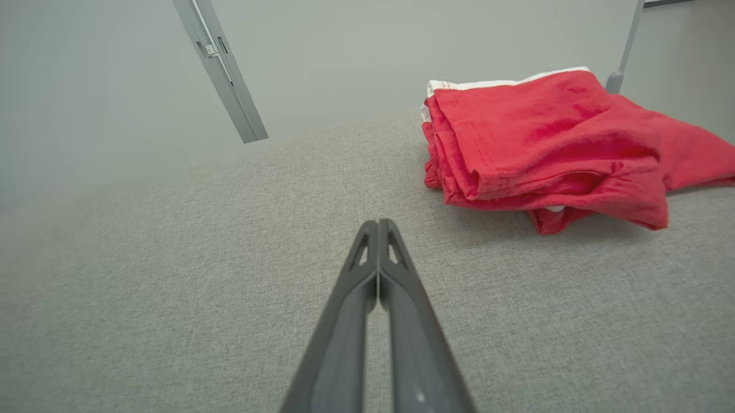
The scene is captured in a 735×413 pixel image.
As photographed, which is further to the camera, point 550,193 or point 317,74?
point 317,74

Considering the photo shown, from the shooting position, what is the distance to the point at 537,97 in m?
0.230

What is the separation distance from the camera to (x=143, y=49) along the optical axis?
0.616m

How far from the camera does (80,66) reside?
0.622 metres

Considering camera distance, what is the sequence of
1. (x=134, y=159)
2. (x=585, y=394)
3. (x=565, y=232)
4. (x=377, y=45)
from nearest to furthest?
(x=585, y=394) < (x=565, y=232) < (x=377, y=45) < (x=134, y=159)

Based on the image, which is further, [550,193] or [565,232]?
[565,232]

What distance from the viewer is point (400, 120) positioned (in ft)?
1.306

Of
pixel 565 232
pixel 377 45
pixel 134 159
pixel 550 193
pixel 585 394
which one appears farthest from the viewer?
pixel 134 159

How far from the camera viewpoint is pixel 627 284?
0.561ft

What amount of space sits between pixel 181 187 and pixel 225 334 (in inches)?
9.60

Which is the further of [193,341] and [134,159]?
[134,159]

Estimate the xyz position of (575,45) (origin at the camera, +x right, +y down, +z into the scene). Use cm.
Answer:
(52.0, -40.9, 68.3)

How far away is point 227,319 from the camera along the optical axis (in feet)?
0.645

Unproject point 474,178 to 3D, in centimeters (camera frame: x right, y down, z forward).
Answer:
(6.7, -1.8, 17.6)

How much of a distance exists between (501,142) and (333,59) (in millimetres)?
581

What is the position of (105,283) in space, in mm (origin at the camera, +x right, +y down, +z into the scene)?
(-233, 67, 244)

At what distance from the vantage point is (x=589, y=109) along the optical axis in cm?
22.4

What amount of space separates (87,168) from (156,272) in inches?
32.98

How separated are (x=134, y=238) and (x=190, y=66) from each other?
54.2 cm

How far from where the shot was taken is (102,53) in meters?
0.611

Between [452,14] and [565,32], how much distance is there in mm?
290

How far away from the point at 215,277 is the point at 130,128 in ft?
2.481

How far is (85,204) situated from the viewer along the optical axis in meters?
0.379
